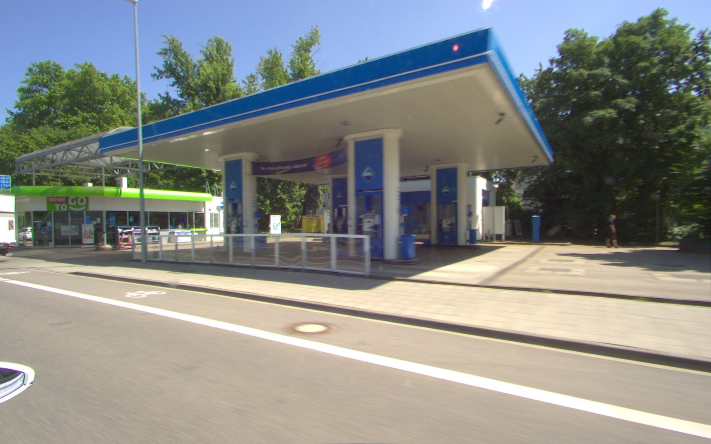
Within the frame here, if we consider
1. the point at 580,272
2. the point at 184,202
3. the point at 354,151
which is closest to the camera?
the point at 580,272

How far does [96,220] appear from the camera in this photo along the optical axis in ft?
82.3

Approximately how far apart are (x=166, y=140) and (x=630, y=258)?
19.9 meters

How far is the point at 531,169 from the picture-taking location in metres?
25.5

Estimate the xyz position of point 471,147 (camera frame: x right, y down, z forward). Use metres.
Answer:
(5.24, -3.54, 16.45)

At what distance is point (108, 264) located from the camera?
14.9 m

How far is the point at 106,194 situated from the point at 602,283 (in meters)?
27.5

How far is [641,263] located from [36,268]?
23.8 m

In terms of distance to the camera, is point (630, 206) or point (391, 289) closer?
point (391, 289)

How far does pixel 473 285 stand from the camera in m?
8.08

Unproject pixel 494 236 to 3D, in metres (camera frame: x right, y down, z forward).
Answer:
(9.57, 0.49, 25.04)

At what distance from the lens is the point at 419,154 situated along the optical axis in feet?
59.8

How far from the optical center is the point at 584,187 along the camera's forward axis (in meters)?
26.4

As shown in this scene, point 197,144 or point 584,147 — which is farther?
point 584,147

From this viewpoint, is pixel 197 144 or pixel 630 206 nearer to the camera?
pixel 197 144

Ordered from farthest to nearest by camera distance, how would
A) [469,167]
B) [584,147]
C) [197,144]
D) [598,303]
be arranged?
1. [584,147]
2. [469,167]
3. [197,144]
4. [598,303]

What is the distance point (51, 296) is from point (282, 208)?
31774mm

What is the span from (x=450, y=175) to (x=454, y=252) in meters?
4.94

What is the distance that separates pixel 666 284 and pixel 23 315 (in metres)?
13.7

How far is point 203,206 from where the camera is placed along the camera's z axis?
31563mm

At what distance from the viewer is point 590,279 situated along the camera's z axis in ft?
32.1

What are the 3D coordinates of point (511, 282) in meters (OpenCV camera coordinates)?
(3.94, 1.31, 9.19)

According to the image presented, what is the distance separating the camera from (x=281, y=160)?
19552mm
